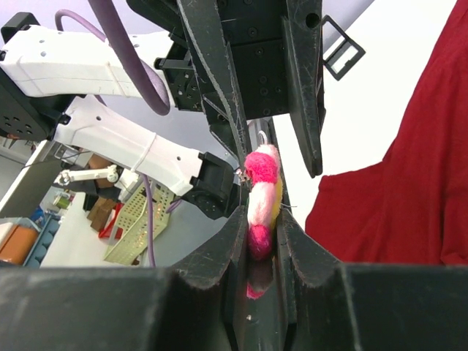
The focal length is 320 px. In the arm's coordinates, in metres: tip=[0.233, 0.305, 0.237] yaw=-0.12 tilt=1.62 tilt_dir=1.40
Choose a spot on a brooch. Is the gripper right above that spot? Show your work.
Brooch: pixel (262, 194)
Spot straight below the gripper: (465, 324)
Offset right in the image: about 0.022 m (as if seen from straight overhead; perspective puts the point's pixel left of the landing spot)
Offset up in the image: about -0.012 m (as if seen from straight overhead; perspective puts the point's pixel above the landing spot)
Image right, in the arm's axes = (cos(yaw), sin(yaw)) = (cos(-0.12), sin(-0.12)) = (0.993, -0.120)
Image up, in the arm's axes = (-sin(yaw), cos(yaw)) = (0.120, 0.993)
Move = offset right * image right + offset up * image up = 0.022 * (0.993, -0.120) + (-0.012) * (0.120, 0.993) = (0.020, -0.015) m
Target = tip + move = (0.233, 0.305) + (0.020, -0.015) = (0.253, 0.290) m
Length of the move = sqrt(0.020^2 + (-0.015)^2) = 0.025 m
Lined up (within 0.02 m)? 0.025 >= 0.02, so no
